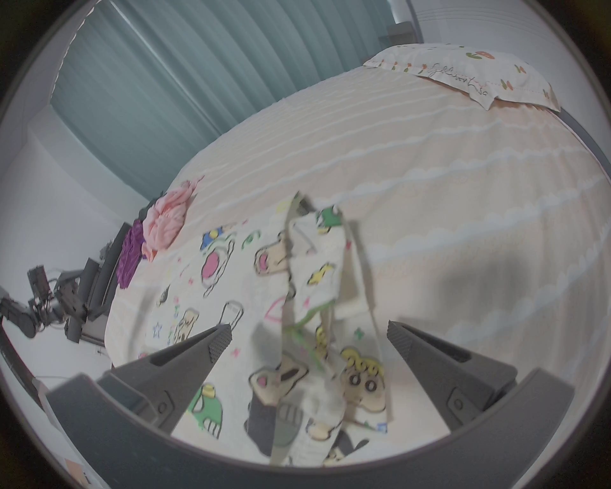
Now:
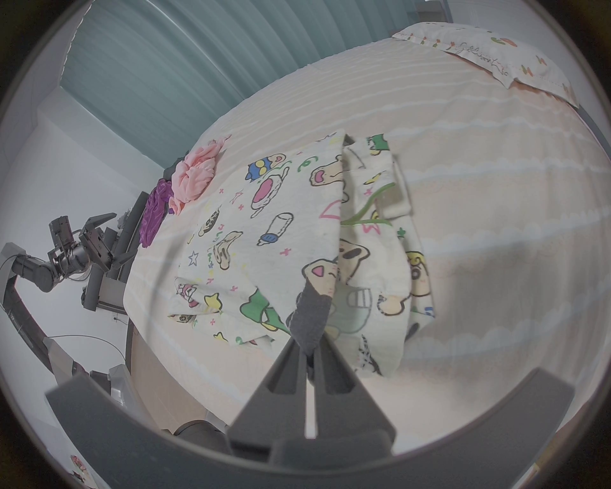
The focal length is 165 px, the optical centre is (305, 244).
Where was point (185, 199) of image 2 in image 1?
[156, 248]
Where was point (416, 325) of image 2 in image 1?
[365, 440]
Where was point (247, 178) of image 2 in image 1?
[201, 247]
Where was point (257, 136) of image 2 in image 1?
[224, 183]
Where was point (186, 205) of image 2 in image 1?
[157, 253]
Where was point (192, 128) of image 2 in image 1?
[174, 160]
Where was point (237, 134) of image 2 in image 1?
[209, 176]
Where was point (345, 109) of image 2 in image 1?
[309, 157]
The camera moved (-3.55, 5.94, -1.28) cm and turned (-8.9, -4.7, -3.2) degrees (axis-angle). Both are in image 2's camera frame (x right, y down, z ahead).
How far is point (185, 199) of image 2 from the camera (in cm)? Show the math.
In image 1: (156, 248)
Lens distortion: too large to triangulate
Depth by eye ≈ 42.2 cm
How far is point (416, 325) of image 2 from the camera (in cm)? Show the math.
In image 1: (365, 440)
Lens distortion: too large to triangulate
Depth by eye ≈ 8.7 cm
